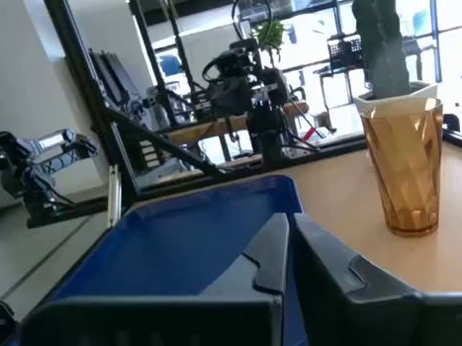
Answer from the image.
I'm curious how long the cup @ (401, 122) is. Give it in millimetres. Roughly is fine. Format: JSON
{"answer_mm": 174}
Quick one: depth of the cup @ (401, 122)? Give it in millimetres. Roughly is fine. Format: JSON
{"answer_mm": 371}
